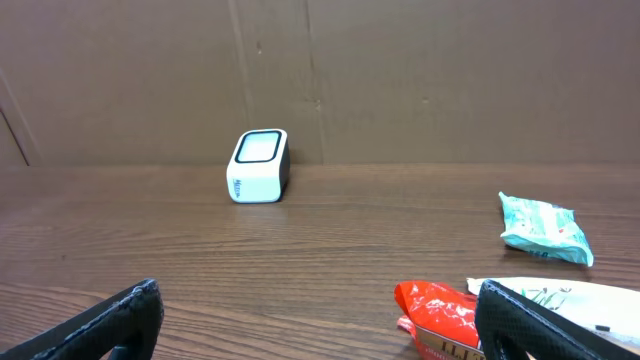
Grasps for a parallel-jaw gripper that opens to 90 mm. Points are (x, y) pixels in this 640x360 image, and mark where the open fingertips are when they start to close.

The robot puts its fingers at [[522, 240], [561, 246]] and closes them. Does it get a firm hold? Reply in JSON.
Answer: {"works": false, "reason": "too_narrow"}

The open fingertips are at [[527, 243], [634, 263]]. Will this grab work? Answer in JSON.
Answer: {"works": false, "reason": "finger_hits_object"}

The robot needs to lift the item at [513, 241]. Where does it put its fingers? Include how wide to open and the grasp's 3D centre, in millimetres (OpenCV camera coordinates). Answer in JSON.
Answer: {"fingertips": [[496, 244], [595, 262]], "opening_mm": 90, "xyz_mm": [246, 81, 350]}

